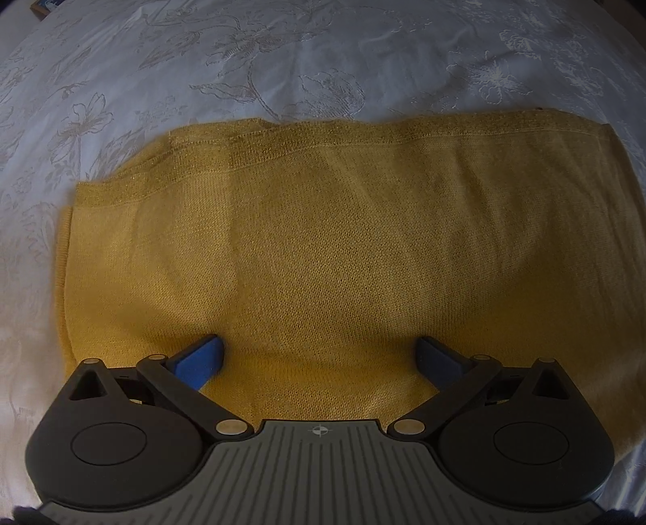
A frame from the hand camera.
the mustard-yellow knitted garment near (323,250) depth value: 12.8 centimetres
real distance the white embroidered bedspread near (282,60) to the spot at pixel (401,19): 11.8 centimetres
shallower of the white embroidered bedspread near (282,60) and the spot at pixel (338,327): The spot at pixel (338,327)
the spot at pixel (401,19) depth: 18.1 centimetres
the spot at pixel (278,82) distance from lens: 16.0 centimetres
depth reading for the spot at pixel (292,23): 18.1 centimetres
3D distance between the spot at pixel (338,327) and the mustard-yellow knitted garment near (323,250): 3.3 centimetres
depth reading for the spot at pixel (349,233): 12.9 centimetres
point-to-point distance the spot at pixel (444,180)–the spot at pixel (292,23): 18.0 centimetres
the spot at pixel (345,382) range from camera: 11.7 centimetres
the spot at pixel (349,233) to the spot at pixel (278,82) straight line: 11.2 centimetres
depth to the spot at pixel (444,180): 13.8 centimetres
